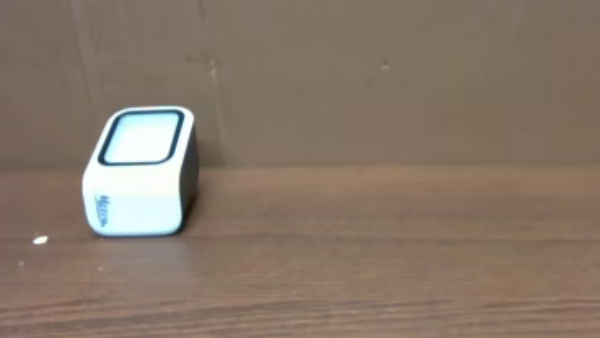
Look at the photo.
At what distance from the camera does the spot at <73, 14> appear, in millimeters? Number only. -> 616
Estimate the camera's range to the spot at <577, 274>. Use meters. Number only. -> 0.410
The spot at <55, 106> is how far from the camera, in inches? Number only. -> 26.2
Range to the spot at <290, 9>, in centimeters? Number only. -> 58.3
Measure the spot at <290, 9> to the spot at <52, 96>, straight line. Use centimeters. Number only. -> 30.6
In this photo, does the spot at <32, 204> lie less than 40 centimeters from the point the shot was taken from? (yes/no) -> No
